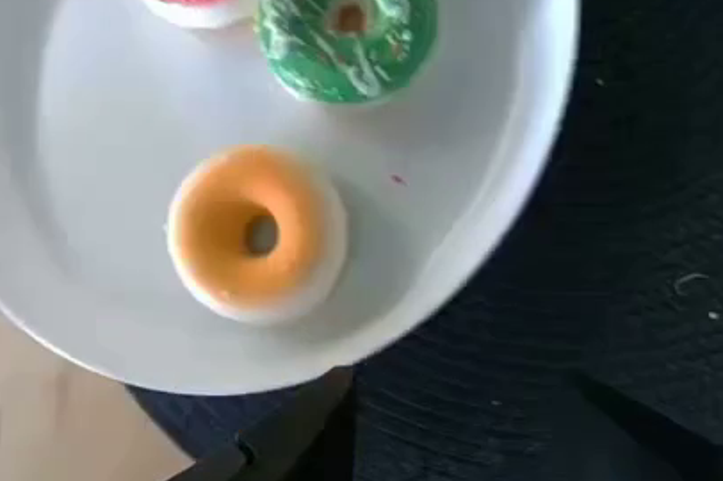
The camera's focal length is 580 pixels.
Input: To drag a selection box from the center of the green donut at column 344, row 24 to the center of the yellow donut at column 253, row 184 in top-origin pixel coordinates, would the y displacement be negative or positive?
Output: Positive.
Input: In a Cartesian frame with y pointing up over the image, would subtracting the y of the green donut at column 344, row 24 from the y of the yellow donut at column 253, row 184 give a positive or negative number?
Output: Negative.
